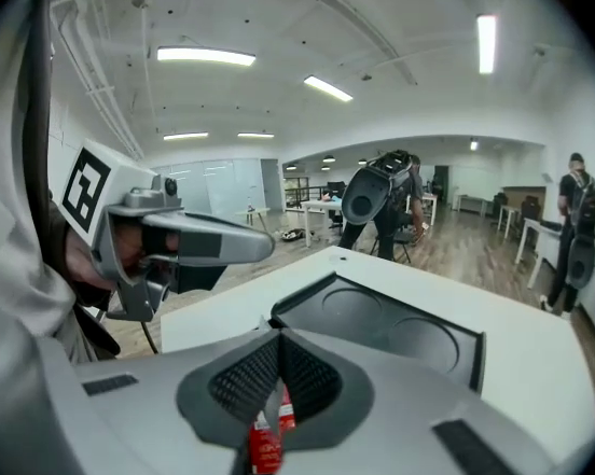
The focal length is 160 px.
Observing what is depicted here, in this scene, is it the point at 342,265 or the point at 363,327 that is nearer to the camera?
the point at 363,327

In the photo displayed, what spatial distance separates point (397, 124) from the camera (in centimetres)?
307.9

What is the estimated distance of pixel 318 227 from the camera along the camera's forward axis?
3769mm

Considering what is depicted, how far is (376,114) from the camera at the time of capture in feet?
10.687

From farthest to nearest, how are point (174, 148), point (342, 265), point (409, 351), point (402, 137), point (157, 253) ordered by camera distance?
point (174, 148)
point (402, 137)
point (342, 265)
point (409, 351)
point (157, 253)

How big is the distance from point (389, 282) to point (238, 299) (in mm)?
361

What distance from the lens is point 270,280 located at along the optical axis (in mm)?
417

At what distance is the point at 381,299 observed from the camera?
0.687 feet

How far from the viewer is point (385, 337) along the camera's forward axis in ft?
0.492

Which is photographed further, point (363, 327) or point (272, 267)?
point (272, 267)

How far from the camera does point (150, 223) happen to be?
88 mm

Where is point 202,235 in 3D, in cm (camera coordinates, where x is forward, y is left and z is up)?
(10.4, 6.7, 0.2)

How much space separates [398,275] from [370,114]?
14.892ft

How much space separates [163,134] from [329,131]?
474.9cm

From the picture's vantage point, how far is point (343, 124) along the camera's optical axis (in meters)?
3.887

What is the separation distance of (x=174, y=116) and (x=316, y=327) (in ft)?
17.474

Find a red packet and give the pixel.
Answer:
(266, 437)

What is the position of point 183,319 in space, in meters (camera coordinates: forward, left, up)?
(0.267, 0.235, -0.169)
